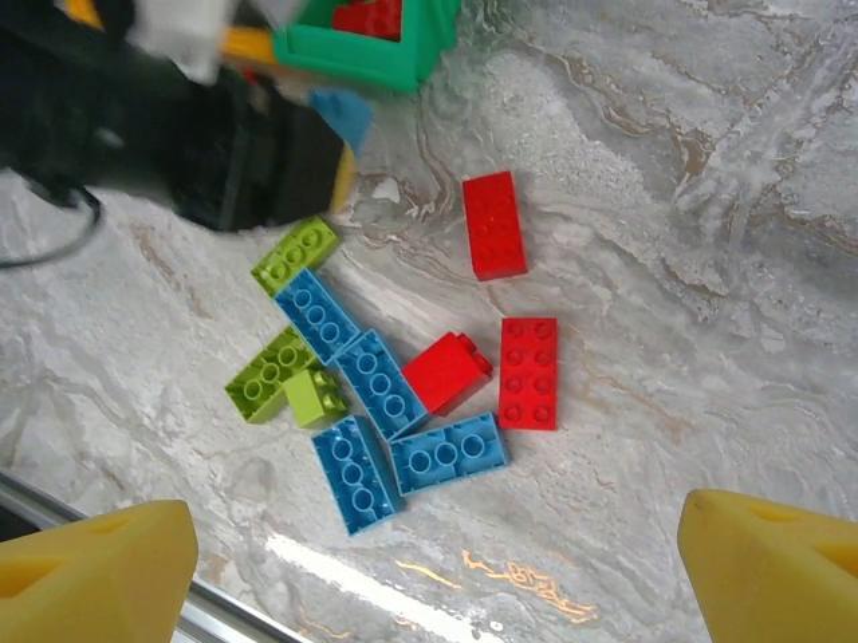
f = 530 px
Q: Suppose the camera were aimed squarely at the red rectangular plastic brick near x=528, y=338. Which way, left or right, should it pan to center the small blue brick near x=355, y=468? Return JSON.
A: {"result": "left"}
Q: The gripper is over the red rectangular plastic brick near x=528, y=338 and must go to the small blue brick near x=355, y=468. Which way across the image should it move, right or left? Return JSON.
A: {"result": "left"}
